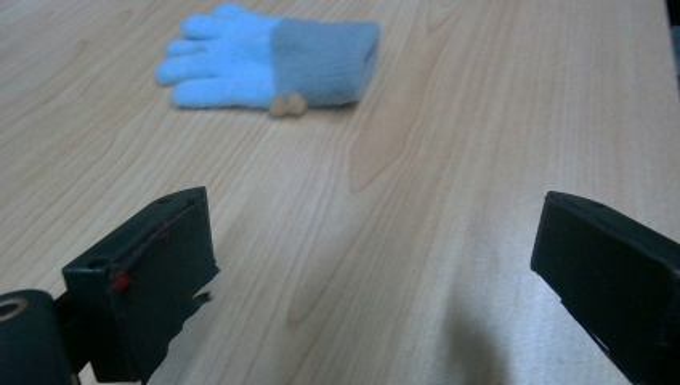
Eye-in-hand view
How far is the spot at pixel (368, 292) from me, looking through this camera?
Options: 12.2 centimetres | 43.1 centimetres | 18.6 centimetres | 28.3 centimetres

12.2 centimetres

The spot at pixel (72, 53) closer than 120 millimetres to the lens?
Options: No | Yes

No

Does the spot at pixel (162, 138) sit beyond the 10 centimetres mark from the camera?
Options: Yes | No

Yes

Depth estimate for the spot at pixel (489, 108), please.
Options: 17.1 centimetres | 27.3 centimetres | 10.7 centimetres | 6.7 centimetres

17.1 centimetres

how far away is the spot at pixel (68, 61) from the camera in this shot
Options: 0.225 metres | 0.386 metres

0.225 metres

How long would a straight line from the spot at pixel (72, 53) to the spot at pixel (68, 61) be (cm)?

0.9 centimetres

